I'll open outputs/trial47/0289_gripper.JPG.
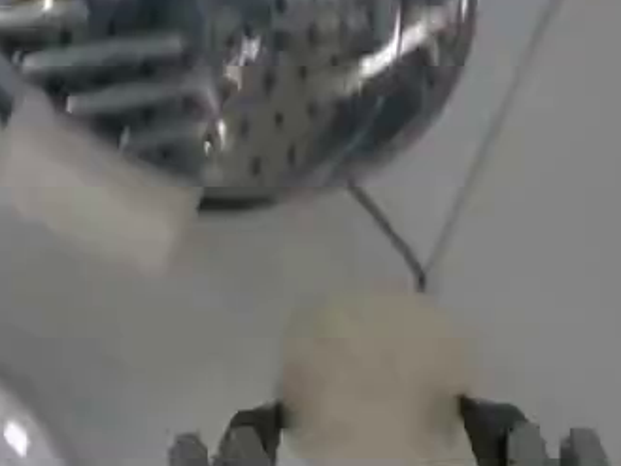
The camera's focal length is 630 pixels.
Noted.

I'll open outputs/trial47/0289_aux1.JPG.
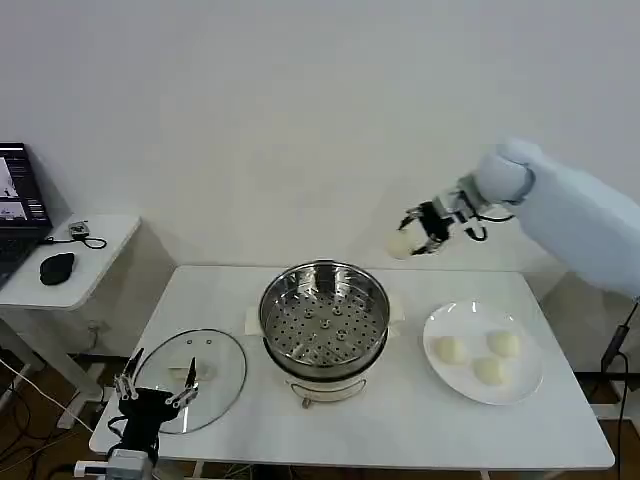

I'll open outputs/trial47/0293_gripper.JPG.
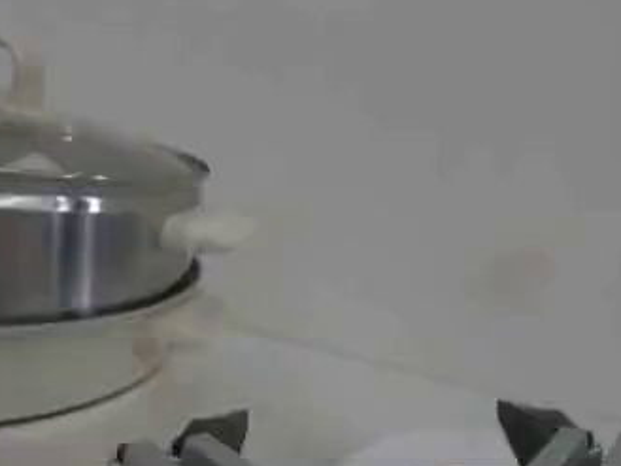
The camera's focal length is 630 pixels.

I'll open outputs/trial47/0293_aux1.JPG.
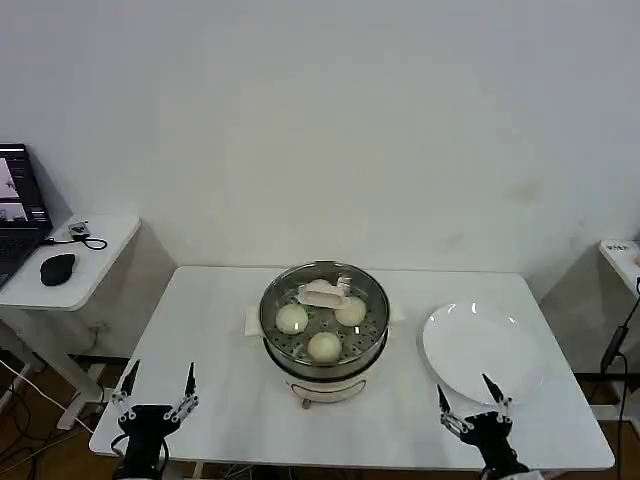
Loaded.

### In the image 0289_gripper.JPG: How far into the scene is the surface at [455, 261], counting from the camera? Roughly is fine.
60cm

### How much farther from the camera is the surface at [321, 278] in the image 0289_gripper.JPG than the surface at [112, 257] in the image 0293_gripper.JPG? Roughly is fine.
21cm

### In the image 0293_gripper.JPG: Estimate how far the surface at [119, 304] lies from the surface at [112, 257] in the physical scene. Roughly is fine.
3cm

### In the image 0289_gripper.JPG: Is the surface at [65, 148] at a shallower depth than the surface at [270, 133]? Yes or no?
Yes

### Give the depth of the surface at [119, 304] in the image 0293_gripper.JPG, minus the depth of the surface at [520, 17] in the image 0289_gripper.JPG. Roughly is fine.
-34cm

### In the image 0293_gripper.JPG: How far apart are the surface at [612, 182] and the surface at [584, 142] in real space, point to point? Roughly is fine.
5cm

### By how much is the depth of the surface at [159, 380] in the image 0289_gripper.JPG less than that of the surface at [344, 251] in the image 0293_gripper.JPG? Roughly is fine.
23cm

